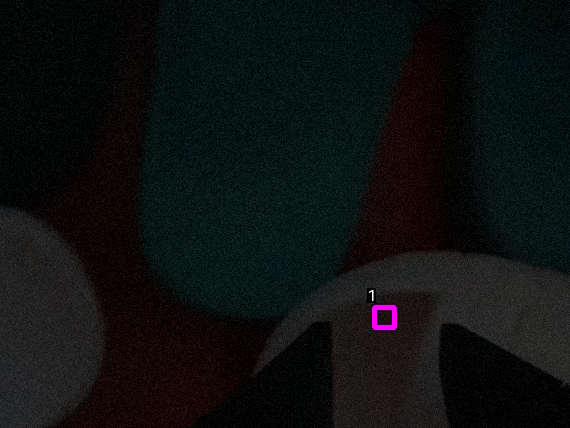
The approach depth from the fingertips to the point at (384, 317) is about 3.2 centimeters.
